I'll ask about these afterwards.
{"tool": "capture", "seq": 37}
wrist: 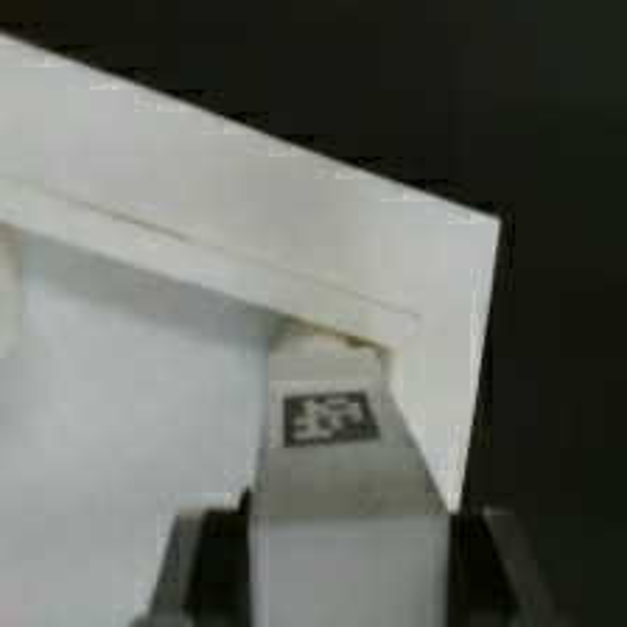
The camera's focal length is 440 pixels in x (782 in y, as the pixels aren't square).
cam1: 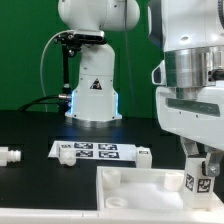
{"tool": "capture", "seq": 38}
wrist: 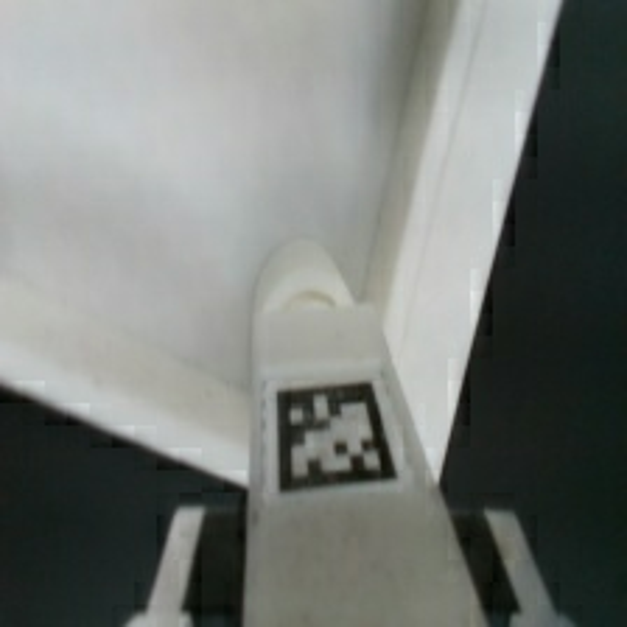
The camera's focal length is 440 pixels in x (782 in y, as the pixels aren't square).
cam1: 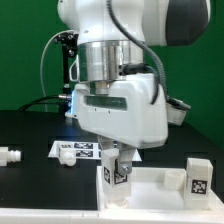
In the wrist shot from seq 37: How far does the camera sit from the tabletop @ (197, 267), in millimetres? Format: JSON {"answer_mm": 125}
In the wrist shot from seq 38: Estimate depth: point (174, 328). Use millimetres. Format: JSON {"answer_mm": 150}
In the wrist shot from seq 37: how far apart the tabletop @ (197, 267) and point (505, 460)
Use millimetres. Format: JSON {"answer_mm": 122}
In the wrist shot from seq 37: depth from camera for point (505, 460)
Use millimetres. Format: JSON {"answer_mm": 171}
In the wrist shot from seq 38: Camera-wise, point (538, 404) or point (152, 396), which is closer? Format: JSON {"answer": "point (152, 396)"}
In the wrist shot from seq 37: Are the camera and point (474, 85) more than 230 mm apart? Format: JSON {"answer": false}
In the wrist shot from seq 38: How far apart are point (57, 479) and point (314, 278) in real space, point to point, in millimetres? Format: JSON {"answer_mm": 100}
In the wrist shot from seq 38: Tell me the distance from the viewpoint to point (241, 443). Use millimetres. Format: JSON {"answer_mm": 132}
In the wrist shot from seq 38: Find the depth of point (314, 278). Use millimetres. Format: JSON {"answer_mm": 129}
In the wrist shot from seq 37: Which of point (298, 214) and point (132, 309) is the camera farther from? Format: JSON {"answer": "point (132, 309)"}
